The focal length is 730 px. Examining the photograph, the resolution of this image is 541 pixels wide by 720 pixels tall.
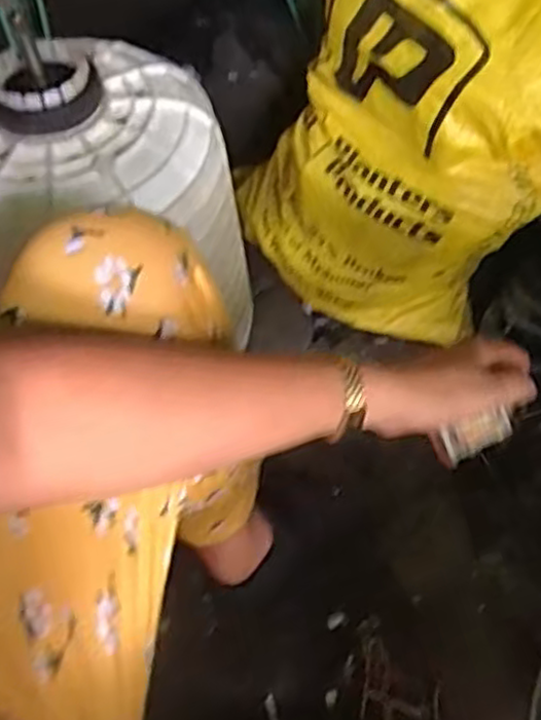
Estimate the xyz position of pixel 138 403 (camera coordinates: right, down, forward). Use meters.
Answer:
(-0.064, 0.020, 0.384)

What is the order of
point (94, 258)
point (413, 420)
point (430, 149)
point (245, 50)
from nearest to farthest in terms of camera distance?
point (94, 258)
point (413, 420)
point (430, 149)
point (245, 50)

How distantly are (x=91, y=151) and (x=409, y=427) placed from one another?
1.170 ft

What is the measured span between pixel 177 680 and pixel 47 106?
1.796ft

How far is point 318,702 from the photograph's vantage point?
2.446ft

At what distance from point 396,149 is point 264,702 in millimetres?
561

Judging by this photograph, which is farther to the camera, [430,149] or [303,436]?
[430,149]

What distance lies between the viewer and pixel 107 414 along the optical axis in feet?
1.230

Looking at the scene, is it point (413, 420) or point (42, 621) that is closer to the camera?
point (42, 621)

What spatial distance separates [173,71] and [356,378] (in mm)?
414

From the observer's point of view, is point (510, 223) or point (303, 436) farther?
point (510, 223)

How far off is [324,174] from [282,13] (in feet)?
1.273

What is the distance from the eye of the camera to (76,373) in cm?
36.6

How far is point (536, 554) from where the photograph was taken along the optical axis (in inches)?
31.50

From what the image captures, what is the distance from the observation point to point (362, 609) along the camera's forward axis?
30.73 inches

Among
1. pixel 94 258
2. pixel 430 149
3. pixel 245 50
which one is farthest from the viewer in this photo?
pixel 245 50

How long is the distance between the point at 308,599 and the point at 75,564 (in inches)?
16.02

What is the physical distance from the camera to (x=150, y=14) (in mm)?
986

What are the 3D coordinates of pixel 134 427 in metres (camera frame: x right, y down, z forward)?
(-0.065, 0.032, 0.383)

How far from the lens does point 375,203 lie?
2.471 ft

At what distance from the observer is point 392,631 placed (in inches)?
30.27

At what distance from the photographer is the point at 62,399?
0.359 meters

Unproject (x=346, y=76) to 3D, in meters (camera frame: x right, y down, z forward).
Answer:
(0.082, -0.299, 0.738)
